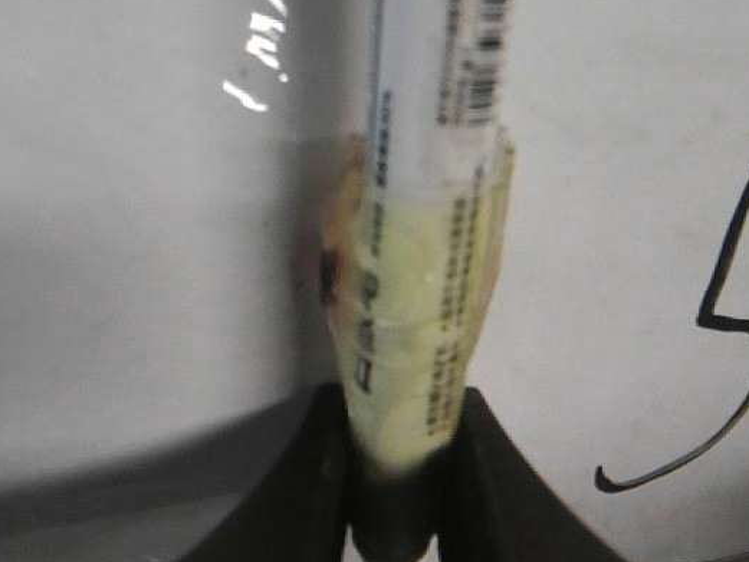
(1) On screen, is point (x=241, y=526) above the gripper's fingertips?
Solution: no
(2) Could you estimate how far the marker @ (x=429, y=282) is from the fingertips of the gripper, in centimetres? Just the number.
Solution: 4.4
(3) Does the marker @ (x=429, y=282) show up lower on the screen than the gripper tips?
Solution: no
